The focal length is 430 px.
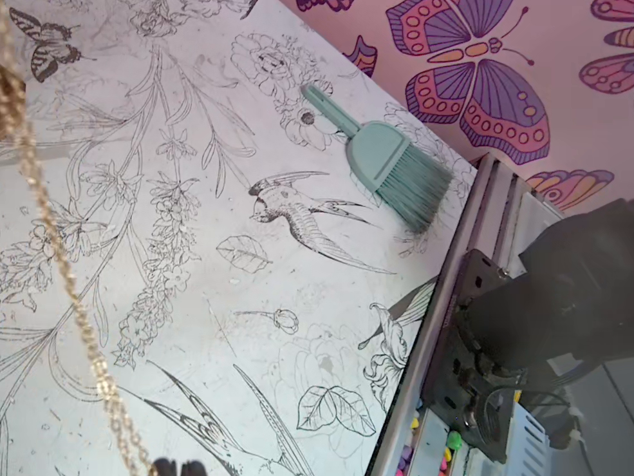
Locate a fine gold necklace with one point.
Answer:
(50, 235)

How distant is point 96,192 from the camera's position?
0.980 ft

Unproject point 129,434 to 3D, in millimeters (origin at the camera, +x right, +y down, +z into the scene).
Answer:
(-107, 107, 231)

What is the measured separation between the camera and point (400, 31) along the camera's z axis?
64.2 cm

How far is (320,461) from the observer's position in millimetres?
302

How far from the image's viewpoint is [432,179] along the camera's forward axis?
0.551m

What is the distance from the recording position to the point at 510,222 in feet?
2.002

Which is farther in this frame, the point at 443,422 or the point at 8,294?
the point at 443,422

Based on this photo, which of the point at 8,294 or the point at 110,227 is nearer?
the point at 8,294

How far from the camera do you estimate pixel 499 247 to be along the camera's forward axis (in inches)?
22.23

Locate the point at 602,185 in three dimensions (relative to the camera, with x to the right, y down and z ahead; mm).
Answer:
(329, -60, 668)

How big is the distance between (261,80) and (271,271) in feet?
0.779

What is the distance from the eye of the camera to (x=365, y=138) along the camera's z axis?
1.742 feet

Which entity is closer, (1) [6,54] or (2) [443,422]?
(1) [6,54]

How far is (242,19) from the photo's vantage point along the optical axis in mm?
544

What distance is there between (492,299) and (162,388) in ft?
0.936

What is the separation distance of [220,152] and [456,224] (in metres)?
0.285

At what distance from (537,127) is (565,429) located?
35.2 centimetres
